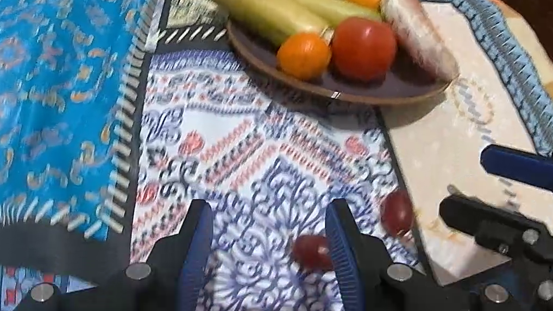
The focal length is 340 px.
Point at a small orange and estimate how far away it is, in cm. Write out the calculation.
Position in the image: (304, 56)
Edges: (283, 42), (325, 69)
Apparent size = √((325 − 283)² + (69 − 42)²) = 50 px
Real size ≈ 3.1 cm
Depth = focal length × real size / apparent size = 340 × 3.1 / 50 = 21.1 cm
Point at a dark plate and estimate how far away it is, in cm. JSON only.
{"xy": [407, 83], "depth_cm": 24.1}
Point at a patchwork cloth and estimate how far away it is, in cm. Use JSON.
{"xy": [81, 95], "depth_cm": 21.3}
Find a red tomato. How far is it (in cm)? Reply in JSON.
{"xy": [365, 46], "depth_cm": 20.9}
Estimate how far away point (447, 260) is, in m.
0.17
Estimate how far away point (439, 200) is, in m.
0.20
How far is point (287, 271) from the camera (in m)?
0.17
